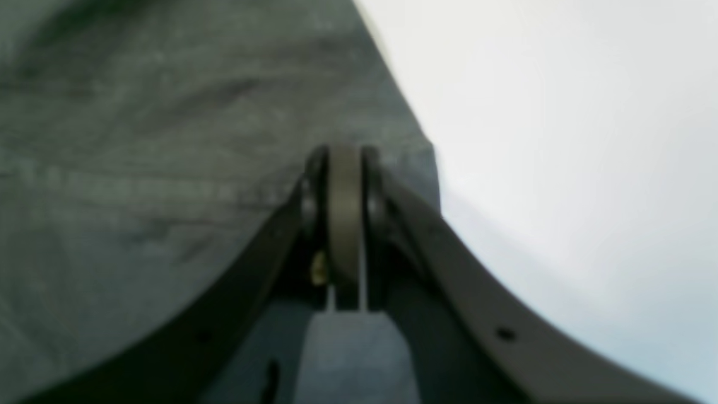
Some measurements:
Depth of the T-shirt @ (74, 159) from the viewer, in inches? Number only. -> 4.6
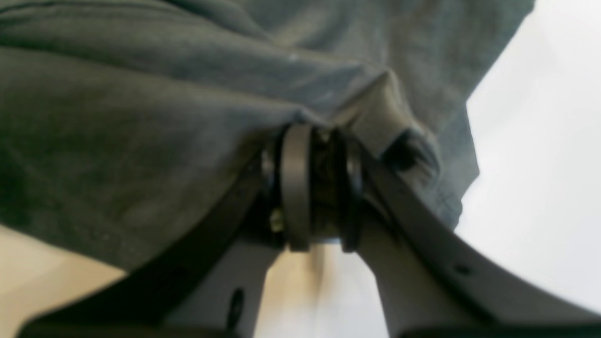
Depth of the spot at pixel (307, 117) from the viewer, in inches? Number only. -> 4.4
